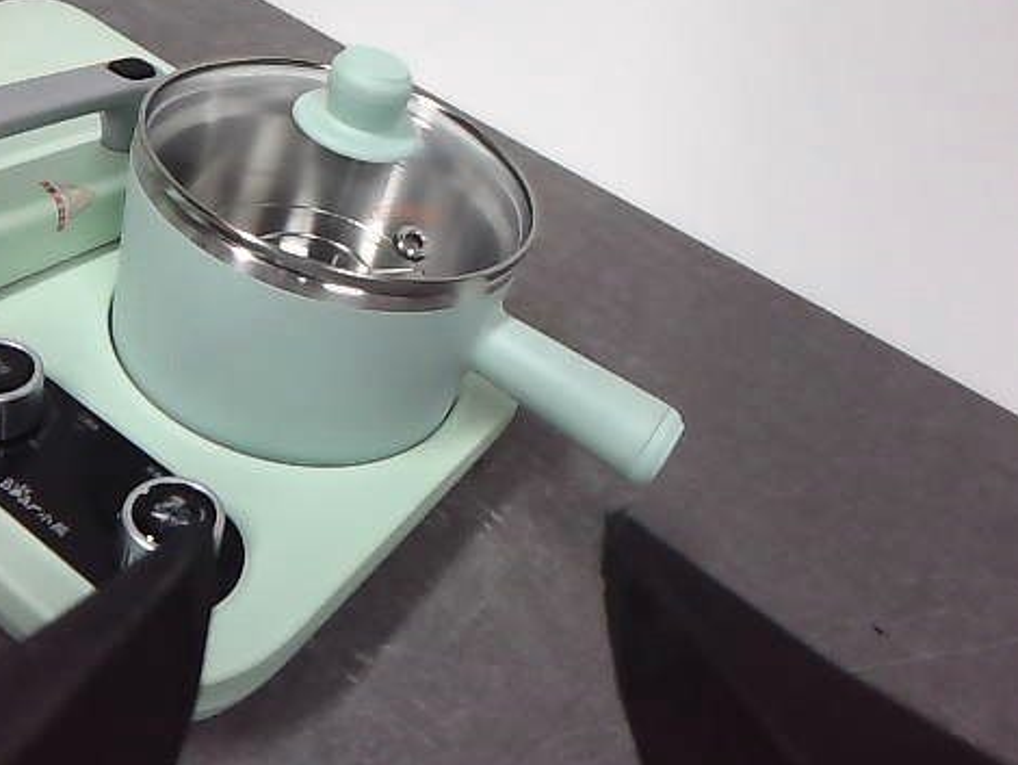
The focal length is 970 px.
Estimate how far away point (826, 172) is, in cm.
71.8
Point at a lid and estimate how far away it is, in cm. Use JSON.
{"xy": [334, 178], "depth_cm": 39.3}
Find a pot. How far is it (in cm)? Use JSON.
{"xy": [330, 230], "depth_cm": 42.2}
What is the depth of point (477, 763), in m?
0.367
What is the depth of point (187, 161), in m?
0.400
